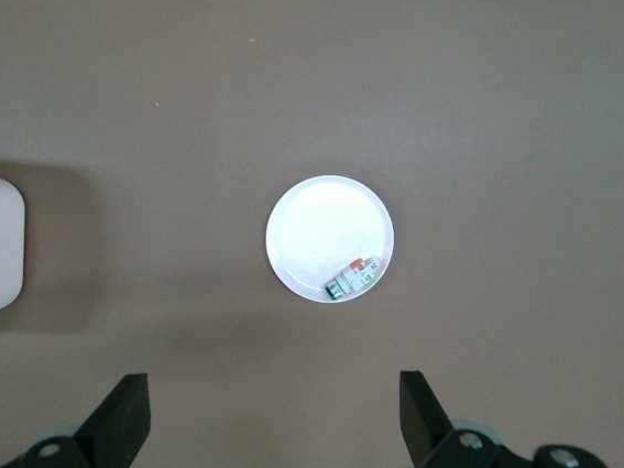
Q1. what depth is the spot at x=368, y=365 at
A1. 65.2 cm

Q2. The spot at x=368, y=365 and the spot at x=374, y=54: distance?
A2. 46.0 cm

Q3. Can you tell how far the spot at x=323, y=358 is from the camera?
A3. 65.1 cm

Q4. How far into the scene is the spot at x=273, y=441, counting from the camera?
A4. 66.3 cm

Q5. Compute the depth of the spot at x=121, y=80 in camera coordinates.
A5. 61.5 cm

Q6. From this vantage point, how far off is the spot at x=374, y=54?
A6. 61.1 cm

